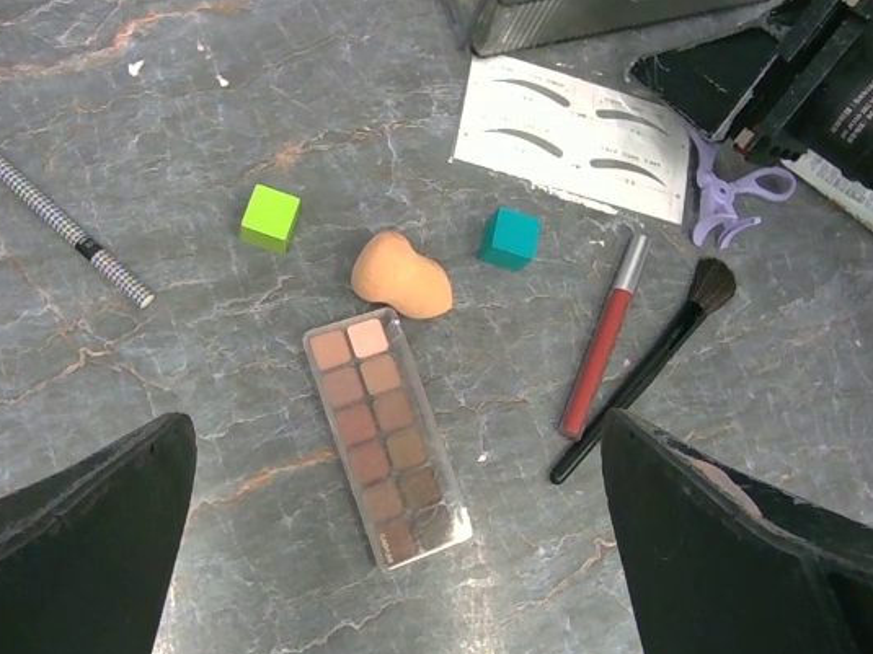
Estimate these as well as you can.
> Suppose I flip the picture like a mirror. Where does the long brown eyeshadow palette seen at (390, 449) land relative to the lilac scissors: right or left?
right
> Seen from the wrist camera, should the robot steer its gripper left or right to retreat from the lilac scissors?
left
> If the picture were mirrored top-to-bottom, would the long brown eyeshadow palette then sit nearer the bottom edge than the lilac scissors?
no
